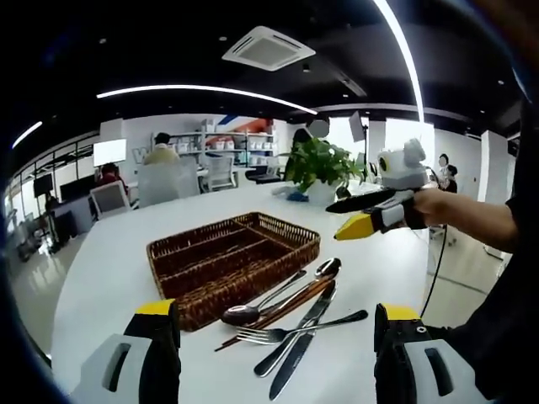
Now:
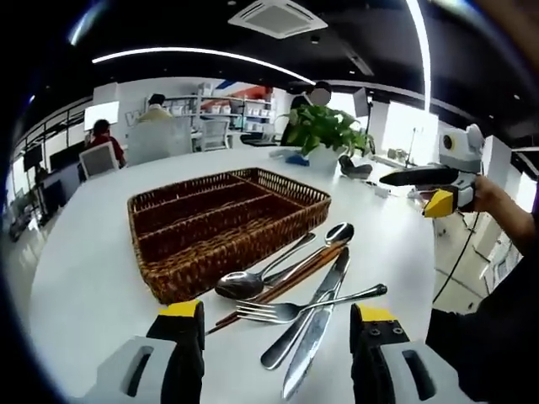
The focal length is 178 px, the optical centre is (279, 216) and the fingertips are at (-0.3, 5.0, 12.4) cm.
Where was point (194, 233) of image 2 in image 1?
[204, 276]
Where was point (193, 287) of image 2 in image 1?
[204, 318]
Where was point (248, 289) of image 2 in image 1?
[247, 318]
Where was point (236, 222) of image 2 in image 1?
[238, 265]
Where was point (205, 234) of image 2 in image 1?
[213, 276]
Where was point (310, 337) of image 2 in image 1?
[294, 354]
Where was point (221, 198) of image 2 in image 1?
[227, 242]
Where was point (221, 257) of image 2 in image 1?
[224, 295]
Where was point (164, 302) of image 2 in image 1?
[182, 327]
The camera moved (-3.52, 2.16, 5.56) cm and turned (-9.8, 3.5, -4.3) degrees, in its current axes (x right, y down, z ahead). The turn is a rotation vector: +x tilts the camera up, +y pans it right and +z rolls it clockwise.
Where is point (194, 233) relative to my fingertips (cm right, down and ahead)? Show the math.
Match in image 1: (204, 276)
Lens distortion: small
Corrected for the turn = (204, 276) rotated by (9.8, -3.5, 4.3) degrees = (191, 239)
Shift in y = 239 − 233 = 6 px, too small to triangulate
Depth by eye ≈ 23.3 cm
Right of the camera ≈ -12.0 cm
Down from the camera ≈ 2.4 cm
Offset = (right, down, depth) − fingertips = (-12.0, 2.4, 23.3) − (-0.3, 5.0, 12.4) = (-11.7, -2.6, 10.9) cm
Between the fingers? no
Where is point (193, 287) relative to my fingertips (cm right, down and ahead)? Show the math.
Match in image 1: (204, 318)
Lens distortion: too large to triangulate
Depth by eye ≈ 16.1 cm
Right of the camera ≈ -9.0 cm
Down from the camera ≈ 7.4 cm
Offset = (right, down, depth) − fingertips = (-9.0, 7.4, 16.1) − (-0.3, 5.0, 12.4) = (-8.7, 2.4, 3.7) cm
Between the fingers? no
